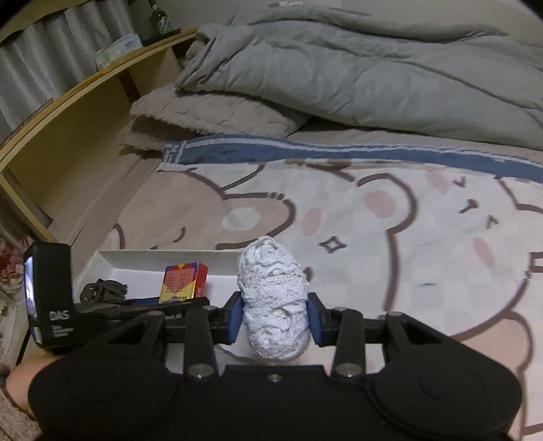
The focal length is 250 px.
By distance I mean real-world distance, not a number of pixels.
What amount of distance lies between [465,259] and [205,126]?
20.96 inches

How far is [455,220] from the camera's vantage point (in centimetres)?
28.6

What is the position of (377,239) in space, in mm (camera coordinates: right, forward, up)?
(130, 311, -4)

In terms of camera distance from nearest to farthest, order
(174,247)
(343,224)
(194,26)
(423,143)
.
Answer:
(343,224)
(174,247)
(423,143)
(194,26)

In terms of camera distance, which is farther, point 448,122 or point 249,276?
point 448,122

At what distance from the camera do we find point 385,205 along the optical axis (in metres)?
0.331

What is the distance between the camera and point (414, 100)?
1.391ft

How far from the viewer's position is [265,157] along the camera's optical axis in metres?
0.473

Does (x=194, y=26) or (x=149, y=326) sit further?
(x=194, y=26)

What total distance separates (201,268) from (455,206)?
356 mm

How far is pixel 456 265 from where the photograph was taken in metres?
0.256

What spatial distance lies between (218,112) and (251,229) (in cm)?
29.5

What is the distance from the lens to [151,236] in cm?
41.0

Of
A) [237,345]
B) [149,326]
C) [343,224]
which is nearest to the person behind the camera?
[149,326]

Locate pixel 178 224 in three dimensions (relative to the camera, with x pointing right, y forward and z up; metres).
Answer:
(-0.172, 0.420, 0.021)

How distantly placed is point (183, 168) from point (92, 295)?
0.324 m

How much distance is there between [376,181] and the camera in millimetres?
353

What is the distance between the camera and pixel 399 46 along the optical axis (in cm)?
45.9

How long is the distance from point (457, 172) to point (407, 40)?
0.522 metres

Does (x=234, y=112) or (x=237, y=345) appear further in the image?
(x=234, y=112)

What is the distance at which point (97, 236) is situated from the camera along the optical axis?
46.8 cm

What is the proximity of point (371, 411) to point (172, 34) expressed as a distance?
1.090m

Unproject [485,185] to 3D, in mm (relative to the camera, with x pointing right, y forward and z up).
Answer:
(327, 292, 80)
